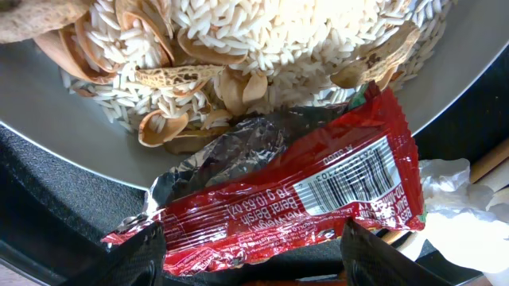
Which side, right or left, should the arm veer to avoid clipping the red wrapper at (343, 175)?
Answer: Left
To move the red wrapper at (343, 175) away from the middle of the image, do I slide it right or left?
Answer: Right
